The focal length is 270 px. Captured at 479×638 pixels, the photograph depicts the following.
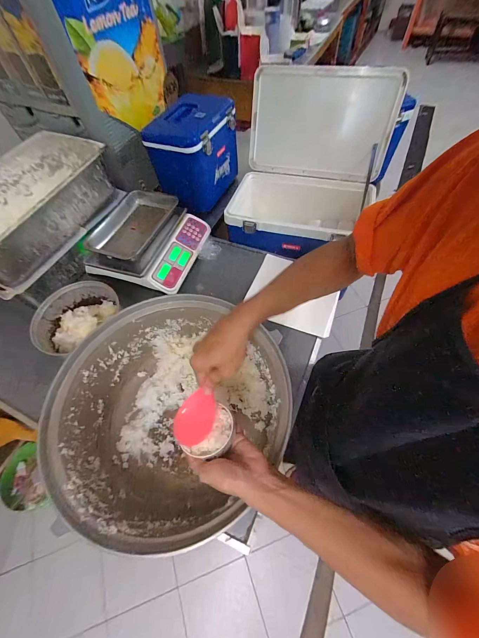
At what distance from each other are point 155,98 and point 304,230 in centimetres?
77.0

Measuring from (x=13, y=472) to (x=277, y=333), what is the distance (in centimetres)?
137.0

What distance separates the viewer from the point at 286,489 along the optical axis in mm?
364

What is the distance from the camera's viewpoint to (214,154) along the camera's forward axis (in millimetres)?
989

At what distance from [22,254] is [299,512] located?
34.89 inches

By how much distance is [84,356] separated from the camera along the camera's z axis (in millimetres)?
580

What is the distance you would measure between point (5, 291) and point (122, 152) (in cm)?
63.1

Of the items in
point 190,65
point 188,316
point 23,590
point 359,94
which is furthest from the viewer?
point 190,65

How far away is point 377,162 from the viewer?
95.5cm

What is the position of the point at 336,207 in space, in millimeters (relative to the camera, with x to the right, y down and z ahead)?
(395, -457, 1088)

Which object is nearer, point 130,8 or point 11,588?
point 130,8

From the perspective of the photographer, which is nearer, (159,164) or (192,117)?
(192,117)

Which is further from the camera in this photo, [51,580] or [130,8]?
[51,580]

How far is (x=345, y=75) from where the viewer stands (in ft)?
2.987

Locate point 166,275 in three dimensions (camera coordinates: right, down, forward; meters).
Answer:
(-0.236, -0.141, 0.861)

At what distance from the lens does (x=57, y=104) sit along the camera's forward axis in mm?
833

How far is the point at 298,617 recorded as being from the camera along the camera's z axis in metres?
1.100

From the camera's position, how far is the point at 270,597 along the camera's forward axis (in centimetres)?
111.9

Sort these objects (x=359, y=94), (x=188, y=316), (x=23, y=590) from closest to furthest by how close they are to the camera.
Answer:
(x=188, y=316)
(x=359, y=94)
(x=23, y=590)

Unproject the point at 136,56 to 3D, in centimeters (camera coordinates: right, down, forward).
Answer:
(-34.4, -88.1, 89.3)

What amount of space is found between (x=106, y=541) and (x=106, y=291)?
60.6cm

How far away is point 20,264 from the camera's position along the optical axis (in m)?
0.737

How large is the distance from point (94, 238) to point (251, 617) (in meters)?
1.605
